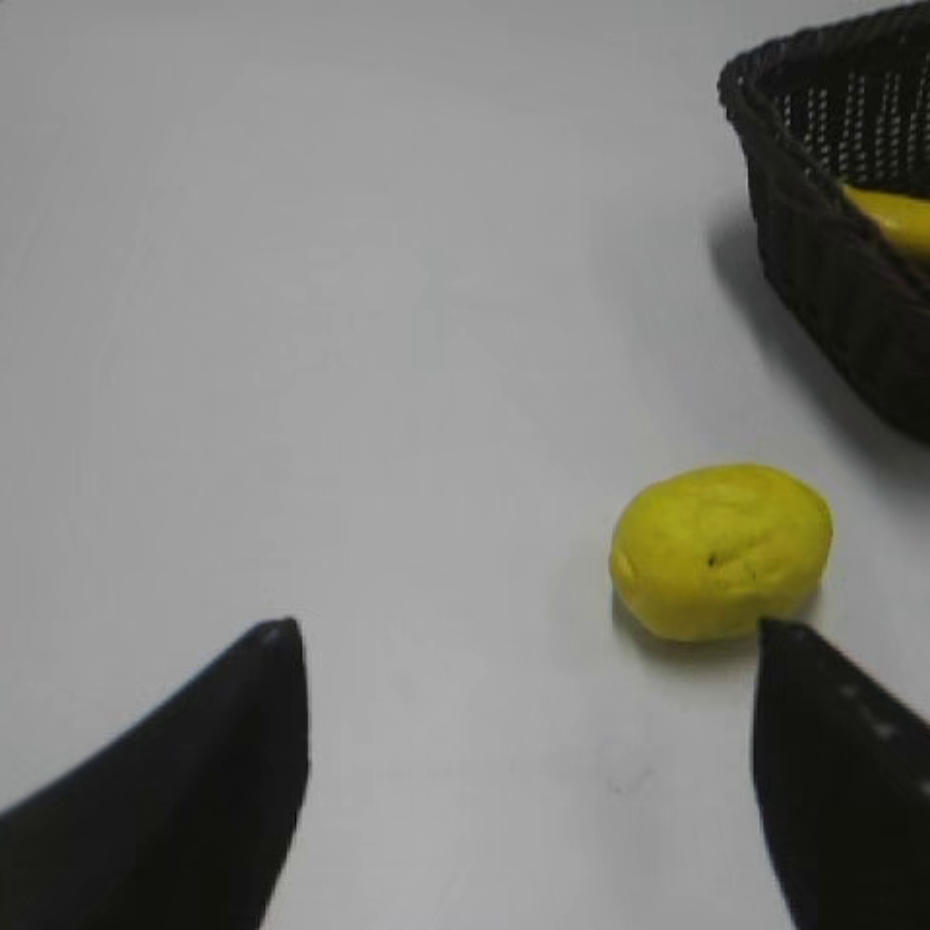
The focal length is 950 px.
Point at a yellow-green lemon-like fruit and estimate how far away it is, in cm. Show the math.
Location: (723, 551)
Edge pixels: (611, 554), (828, 554)
Span in pixels = 828 - 611 = 217 px
True span: about 7.6 cm
Distance from the camera = focal length * true span / span in pixels = 950 * 7.6 / 217 = 33.3 cm
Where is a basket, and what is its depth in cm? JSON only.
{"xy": [896, 330], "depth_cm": 36.3}
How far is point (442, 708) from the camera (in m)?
0.352
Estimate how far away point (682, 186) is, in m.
0.524
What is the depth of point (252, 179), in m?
0.535
